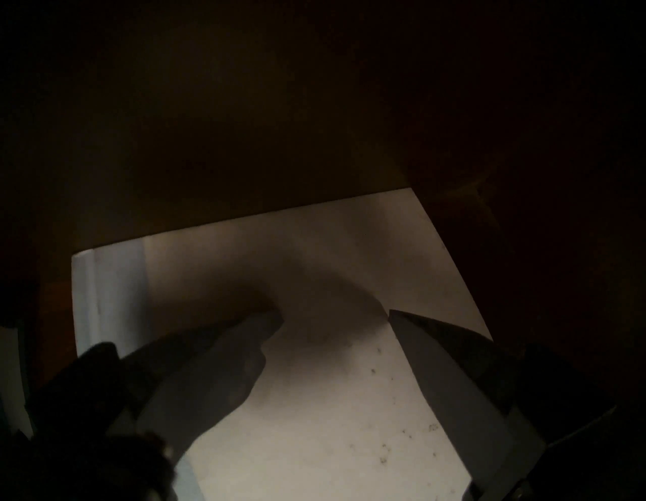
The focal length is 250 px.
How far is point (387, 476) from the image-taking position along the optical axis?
9.8 centimetres

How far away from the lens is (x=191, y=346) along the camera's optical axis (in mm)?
74

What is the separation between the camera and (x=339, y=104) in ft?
0.279

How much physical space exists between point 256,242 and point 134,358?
0.234ft

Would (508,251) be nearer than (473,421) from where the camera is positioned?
No

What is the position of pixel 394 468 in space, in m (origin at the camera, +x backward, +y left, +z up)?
(-0.100, -0.037, -0.106)

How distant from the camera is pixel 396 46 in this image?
2.75 inches

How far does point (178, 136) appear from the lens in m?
0.073

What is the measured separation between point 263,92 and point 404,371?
0.432 feet

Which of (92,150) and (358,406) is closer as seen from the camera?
(92,150)

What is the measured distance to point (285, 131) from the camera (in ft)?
0.290

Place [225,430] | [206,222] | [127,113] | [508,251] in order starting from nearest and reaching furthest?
[127,113]
[225,430]
[206,222]
[508,251]

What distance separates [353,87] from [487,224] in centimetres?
17.6

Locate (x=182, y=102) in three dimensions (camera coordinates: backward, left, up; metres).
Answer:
(-0.064, 0.039, 0.042)

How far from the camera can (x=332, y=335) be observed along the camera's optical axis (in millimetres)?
115

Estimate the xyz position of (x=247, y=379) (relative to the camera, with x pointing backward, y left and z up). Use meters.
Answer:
(-0.096, 0.029, -0.053)

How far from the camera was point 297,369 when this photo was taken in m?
0.106

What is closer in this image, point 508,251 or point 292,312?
point 292,312

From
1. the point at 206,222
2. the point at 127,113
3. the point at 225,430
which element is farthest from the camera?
the point at 206,222

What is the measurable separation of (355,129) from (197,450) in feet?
0.483

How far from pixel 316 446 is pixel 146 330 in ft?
0.290

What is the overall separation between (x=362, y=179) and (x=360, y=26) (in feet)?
0.261

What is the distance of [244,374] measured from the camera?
0.094 m
